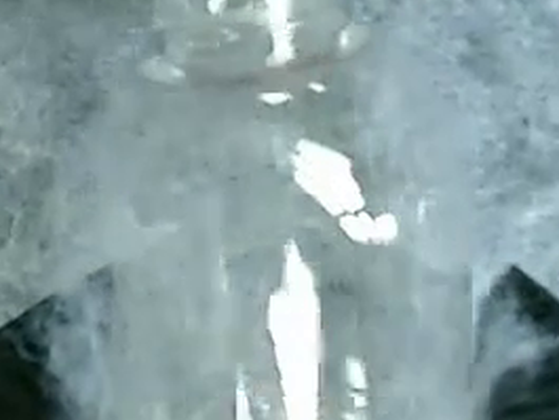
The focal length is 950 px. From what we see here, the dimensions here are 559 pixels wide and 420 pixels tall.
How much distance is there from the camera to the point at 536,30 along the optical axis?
0.415 ft

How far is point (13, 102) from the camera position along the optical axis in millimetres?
124

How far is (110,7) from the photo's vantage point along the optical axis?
11.9 cm

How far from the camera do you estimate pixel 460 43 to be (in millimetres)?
126

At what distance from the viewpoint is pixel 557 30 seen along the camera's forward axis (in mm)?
127

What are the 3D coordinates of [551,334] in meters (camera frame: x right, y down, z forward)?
(0.030, 0.014, 0.113)

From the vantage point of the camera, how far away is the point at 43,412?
0.338 ft

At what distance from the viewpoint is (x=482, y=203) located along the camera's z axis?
13.5 cm

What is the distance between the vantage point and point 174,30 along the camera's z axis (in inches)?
4.68

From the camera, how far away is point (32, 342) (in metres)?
0.11
